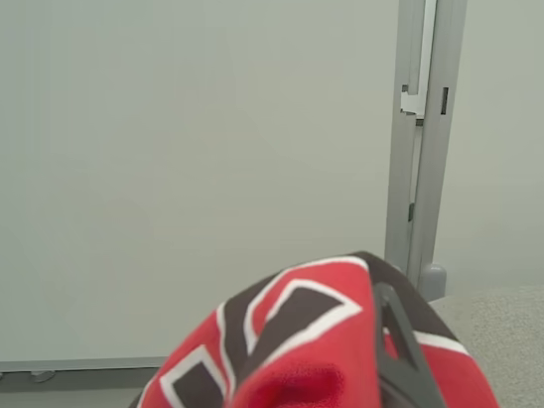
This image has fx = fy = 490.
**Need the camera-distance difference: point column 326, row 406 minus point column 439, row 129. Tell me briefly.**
Around -59.2 cm, I think.

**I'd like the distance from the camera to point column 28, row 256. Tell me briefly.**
Roughly 74.2 cm.

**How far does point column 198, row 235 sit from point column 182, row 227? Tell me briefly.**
Somewhere around 2.4 cm.

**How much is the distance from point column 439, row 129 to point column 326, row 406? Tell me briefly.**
Looks like 64.5 cm.

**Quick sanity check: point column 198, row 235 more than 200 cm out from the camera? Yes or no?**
No

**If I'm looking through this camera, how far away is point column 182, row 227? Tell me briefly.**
Around 71.8 cm.

